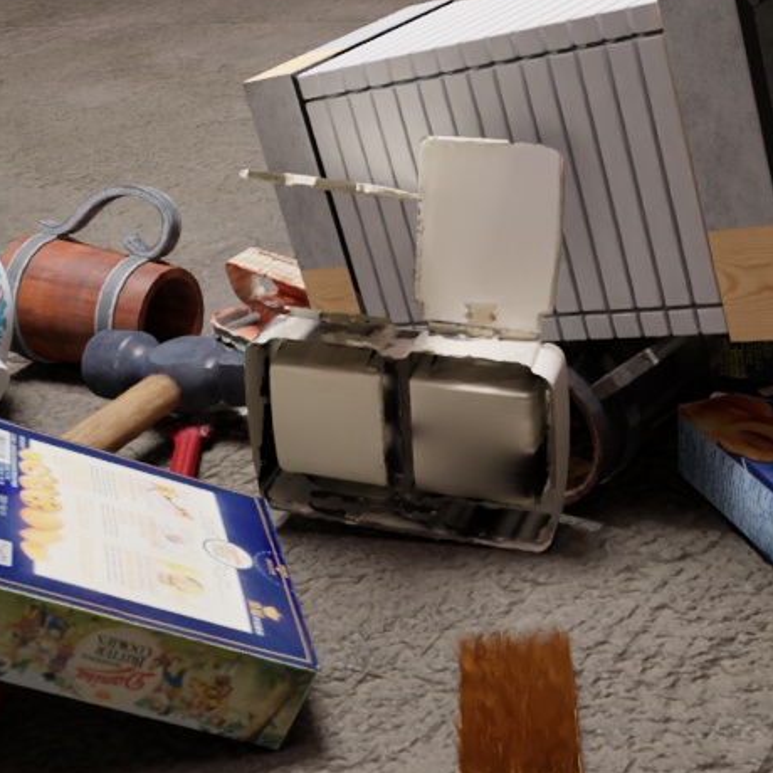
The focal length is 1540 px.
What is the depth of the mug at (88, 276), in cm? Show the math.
Edge pixels: (12, 339), (201, 290)
True size ≈ 11.9 cm
Size in the image = √((201 - 12)² + (339 - 290)²) = 195 px
Depth = focal length × true size / size in the image = 1540 × 11.9 / 195 = 94.0 cm
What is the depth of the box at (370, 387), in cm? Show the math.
Edge pixels: (427, 137), (427, 537)
True size ≈ 17.8 cm
Size in the image = 537 - 137 = 400 px
Depth = focal length × true size / size in the image = 1540 × 17.8 / 400 = 68.5 cm
